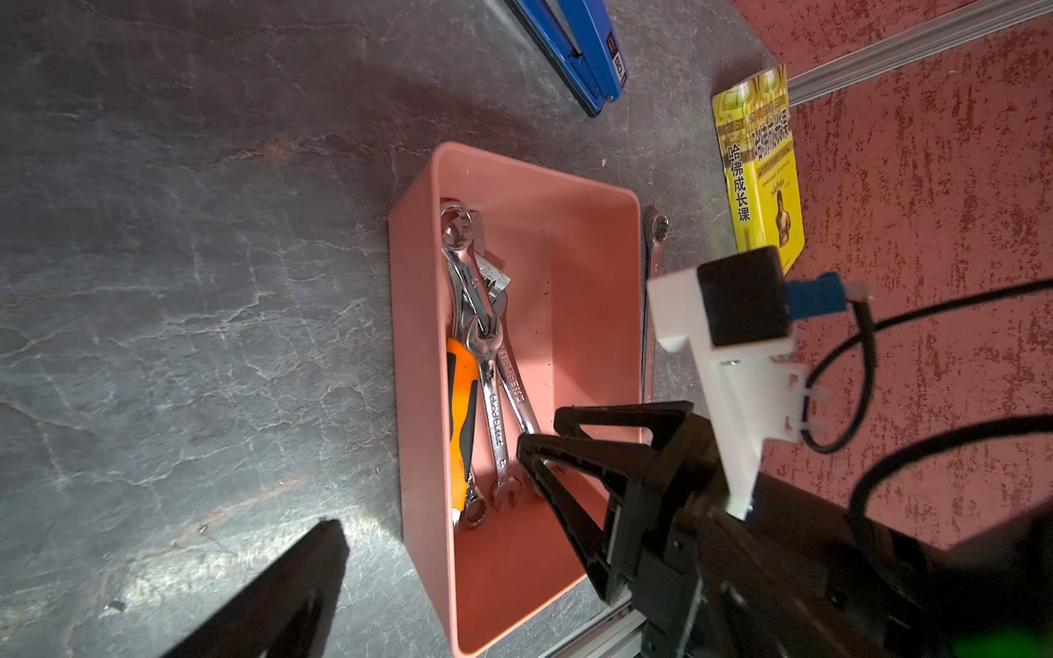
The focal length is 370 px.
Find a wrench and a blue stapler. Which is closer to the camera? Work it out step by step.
Wrench: pixel (480, 344), depth ≈ 25.3 cm
Blue stapler: pixel (583, 53), depth ≈ 30.4 cm
Comparison: 25.3 < 30.4
Closer: wrench
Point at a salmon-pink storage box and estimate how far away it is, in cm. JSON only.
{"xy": [561, 222], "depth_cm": 29.8}
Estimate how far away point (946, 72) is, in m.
0.542
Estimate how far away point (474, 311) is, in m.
0.253
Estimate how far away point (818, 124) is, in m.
0.659
